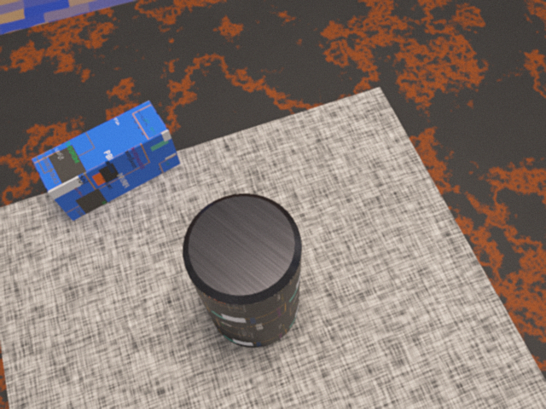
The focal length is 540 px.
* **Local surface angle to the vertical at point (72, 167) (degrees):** 90
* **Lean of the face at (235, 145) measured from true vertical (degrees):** 90
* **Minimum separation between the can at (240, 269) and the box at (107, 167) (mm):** 104
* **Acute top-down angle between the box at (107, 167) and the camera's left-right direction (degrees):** 32
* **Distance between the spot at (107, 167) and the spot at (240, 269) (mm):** 172
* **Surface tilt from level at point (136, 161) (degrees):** 90
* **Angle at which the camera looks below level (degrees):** 64
